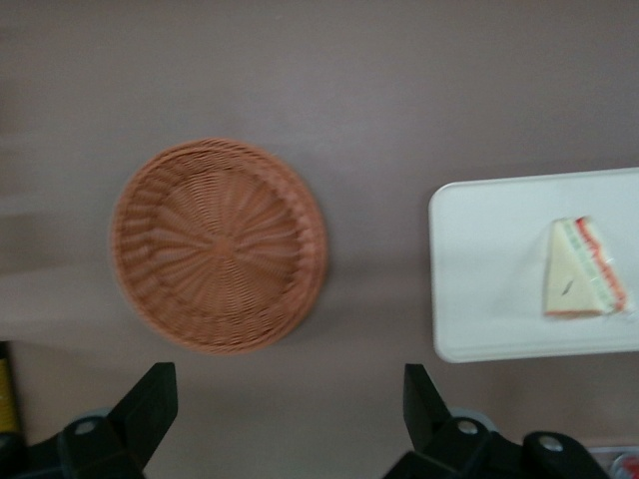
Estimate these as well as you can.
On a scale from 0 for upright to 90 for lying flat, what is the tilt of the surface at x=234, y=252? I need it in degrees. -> 89 degrees.
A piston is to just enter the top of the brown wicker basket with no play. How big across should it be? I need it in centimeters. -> 27.4cm.
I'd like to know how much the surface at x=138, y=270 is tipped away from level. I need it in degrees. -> 55 degrees.
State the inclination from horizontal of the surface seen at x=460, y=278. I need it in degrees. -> 0 degrees.
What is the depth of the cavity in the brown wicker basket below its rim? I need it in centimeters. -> 4.5cm.
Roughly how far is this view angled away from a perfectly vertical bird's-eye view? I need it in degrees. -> 8 degrees.
